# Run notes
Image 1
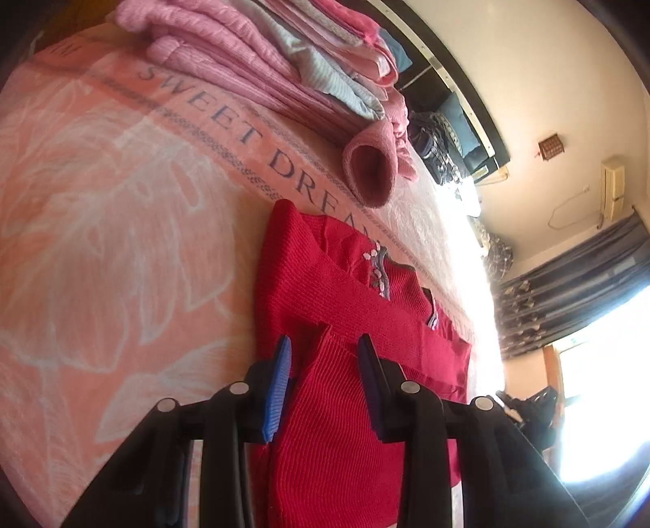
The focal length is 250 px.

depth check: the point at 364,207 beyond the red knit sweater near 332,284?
yep
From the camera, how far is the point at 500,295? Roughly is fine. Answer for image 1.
about 2.37 meters
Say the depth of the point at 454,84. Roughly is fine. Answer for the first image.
about 1.06 meters
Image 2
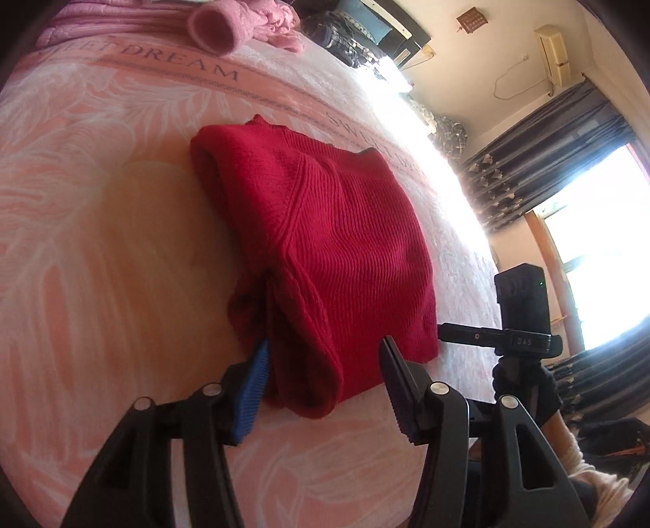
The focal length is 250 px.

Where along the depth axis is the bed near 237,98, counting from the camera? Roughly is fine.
about 0.24 meters
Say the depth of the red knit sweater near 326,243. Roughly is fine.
about 0.18 meters
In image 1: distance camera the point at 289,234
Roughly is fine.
about 0.20 meters
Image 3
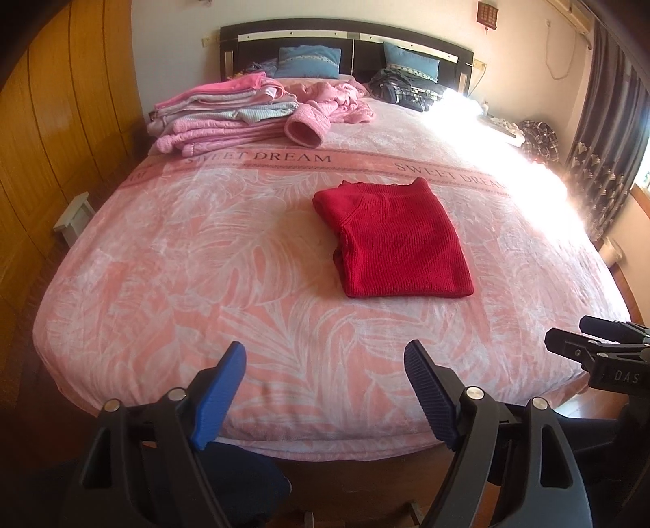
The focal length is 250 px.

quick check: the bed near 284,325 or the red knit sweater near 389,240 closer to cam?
the bed
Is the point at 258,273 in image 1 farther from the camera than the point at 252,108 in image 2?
nope
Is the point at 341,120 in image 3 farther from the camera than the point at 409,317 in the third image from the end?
yep
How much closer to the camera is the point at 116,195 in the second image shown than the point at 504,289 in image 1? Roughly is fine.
2.24 meters
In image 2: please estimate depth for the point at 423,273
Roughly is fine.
about 0.24 meters
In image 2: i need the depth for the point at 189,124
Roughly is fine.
about 0.18 meters
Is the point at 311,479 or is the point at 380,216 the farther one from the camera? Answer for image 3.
the point at 311,479
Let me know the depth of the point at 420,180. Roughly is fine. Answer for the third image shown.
about 0.48 meters
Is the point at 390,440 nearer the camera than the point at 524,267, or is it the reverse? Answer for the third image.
the point at 390,440
